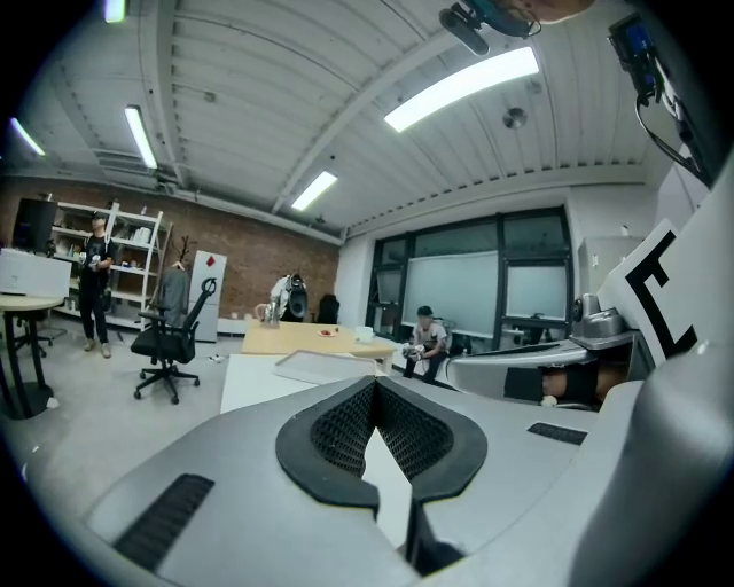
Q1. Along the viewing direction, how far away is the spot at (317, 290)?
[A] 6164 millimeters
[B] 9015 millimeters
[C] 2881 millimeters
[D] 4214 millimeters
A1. D

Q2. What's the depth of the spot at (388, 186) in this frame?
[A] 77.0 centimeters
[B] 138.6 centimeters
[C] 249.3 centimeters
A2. C

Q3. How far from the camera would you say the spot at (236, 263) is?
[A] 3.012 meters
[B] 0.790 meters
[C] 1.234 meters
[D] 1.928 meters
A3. A

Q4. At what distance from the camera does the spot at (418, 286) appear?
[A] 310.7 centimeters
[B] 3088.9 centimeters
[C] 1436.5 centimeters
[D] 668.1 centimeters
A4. A

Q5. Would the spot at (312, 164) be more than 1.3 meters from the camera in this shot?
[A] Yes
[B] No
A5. A

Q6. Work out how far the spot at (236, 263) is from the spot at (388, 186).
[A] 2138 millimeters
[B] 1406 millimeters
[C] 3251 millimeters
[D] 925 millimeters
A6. C

